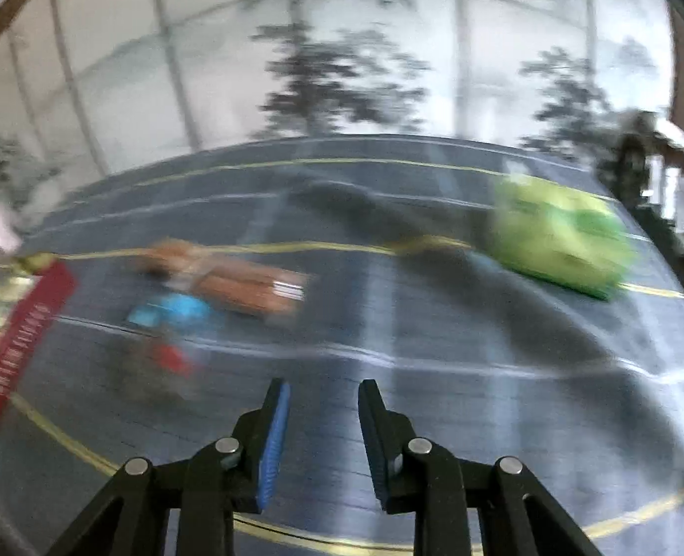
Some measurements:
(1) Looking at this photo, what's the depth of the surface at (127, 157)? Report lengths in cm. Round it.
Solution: 100 cm.
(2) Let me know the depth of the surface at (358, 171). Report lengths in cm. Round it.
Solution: 39 cm.
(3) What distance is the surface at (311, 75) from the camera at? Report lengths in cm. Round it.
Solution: 81 cm.
